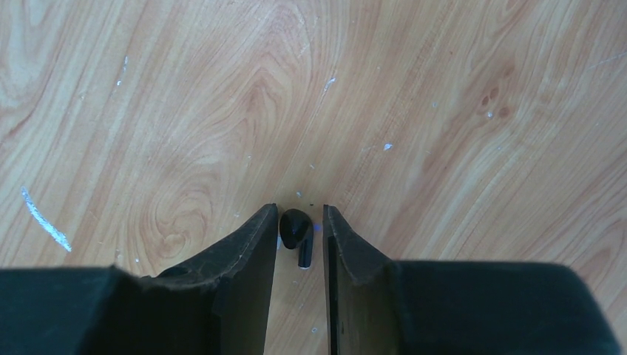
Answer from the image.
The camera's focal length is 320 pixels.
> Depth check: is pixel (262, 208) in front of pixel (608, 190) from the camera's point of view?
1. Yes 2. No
1
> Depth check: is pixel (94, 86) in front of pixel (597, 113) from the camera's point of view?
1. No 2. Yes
2
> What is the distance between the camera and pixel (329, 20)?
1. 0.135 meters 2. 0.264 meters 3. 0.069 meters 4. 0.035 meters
1
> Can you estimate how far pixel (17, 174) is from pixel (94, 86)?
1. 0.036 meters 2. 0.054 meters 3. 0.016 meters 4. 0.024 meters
2
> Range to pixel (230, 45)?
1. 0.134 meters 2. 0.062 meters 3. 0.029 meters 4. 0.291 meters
1
